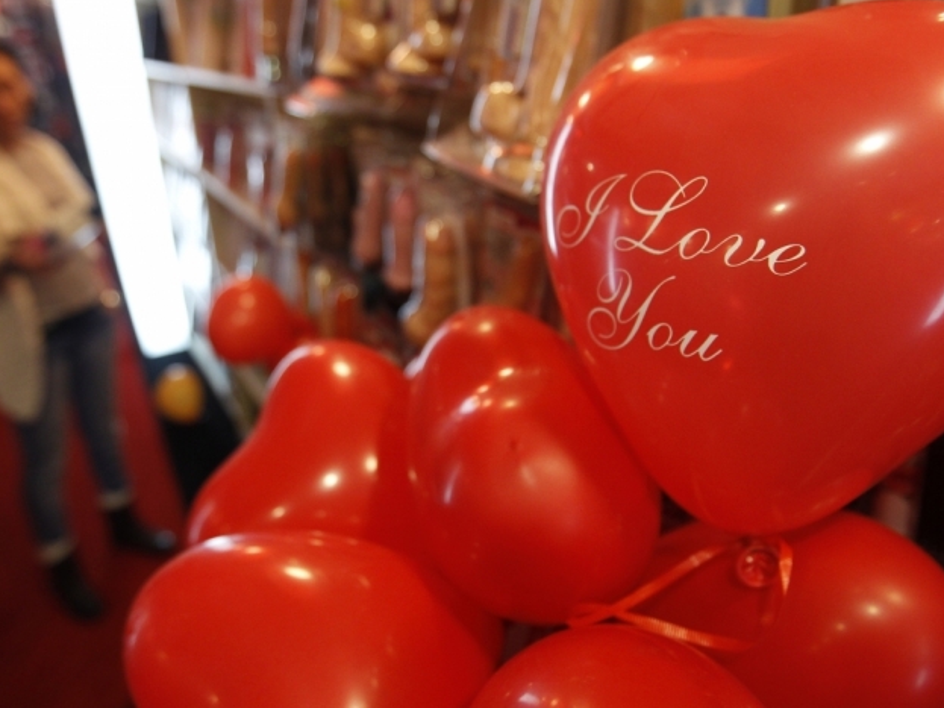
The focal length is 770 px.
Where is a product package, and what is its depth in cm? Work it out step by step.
Position in the image: (440, 255)
Endpoints: (418, 349), (452, 176)
Size in the image = sqrt((452 - 418)**2 + (349 - 176)**2) = 176 px
Physical size ~ 28.7 cm
Distance = focal length * physical size / size in the image = 770 * 28.7 / 176 = 125.6 cm
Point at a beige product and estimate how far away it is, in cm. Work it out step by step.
Position in the image: (434, 285)
Endpoints: (420, 346), (446, 225)
Size in the image = sqrt((446 - 420)**2 + (346 - 225)**2) = 124 px
Physical size ~ 20.1 cm
Distance = focal length * physical size / size in the image = 770 * 20.1 / 124 = 124.8 cm
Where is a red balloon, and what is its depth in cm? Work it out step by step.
Position in the image: (523, 472)
Endpoints: (456, 317), (578, 602)
Size in the image = sqrt((578 - 456)**2 + (602 - 317)**2) = 310 px
Physical size ~ 26.8 cm
Distance = focal length * physical size / size in the image = 770 * 26.8 / 310 = 66.6 cm
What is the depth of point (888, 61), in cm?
56.9
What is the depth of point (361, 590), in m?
0.695
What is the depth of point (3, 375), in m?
1.744
